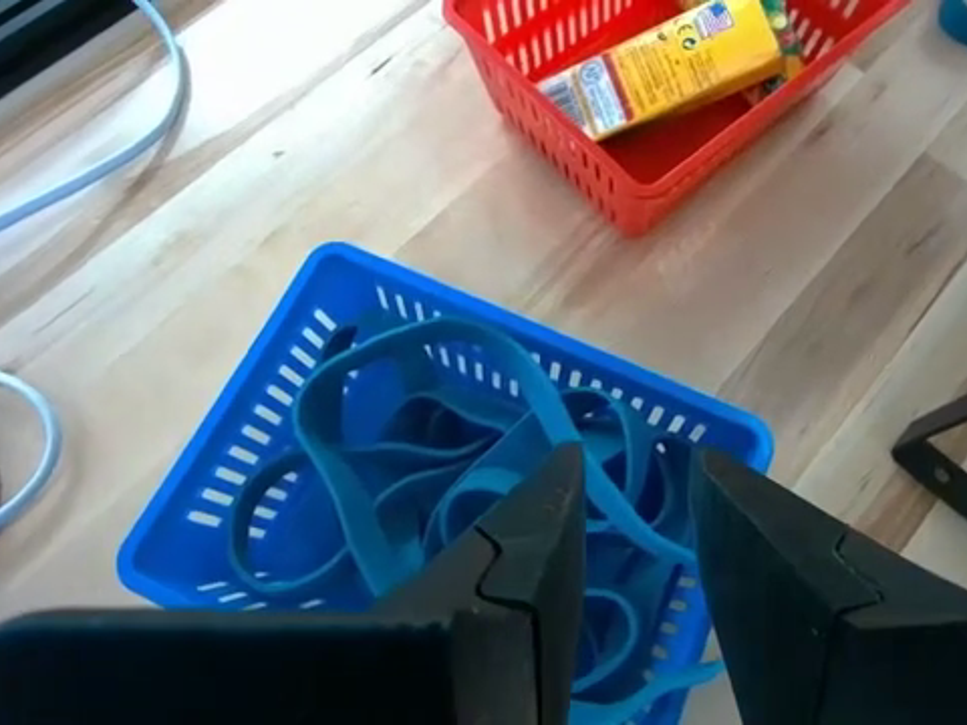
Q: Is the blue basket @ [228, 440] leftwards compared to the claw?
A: yes
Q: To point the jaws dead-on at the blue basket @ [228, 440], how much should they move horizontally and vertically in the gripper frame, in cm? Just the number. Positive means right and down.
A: -11.2, 3.0
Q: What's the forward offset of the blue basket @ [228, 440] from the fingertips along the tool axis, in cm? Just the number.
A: 7.5
